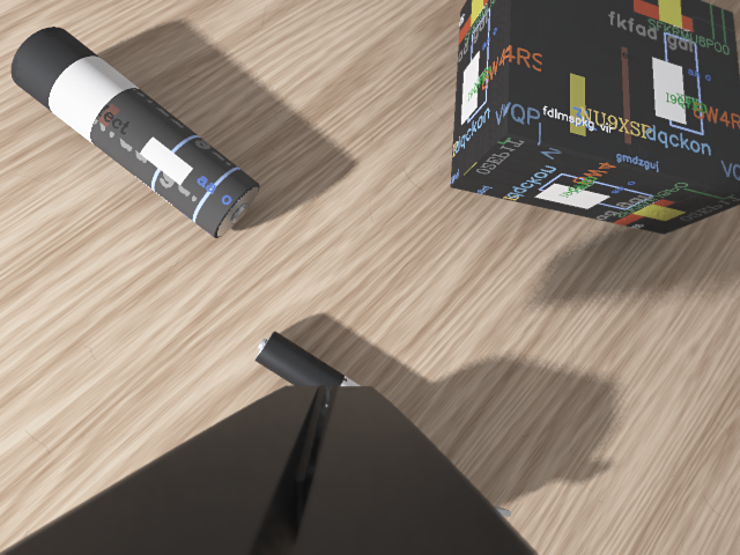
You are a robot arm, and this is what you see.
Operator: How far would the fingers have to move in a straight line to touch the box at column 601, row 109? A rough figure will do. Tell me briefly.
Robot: I estimate 130 millimetres.
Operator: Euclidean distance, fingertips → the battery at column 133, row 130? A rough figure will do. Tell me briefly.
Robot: 95 millimetres.
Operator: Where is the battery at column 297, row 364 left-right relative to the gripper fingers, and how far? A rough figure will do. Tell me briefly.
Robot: Best guess: 12 millimetres to the left.
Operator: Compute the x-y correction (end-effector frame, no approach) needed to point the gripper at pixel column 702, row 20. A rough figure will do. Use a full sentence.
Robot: Move the gripper 132 millimetres to the right and 106 millimetres up.
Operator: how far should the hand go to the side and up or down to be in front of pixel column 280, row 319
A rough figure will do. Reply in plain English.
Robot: 20 millimetres to the left and 6 millimetres up, then it's aligned.
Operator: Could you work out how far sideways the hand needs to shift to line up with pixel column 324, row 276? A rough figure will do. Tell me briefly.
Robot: 7 millimetres to the left, roughly.
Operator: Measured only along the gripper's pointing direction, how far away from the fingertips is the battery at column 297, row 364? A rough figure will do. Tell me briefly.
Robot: Around 37 millimetres forward.
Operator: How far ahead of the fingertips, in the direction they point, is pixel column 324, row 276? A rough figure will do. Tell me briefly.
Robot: It's 61 millimetres.
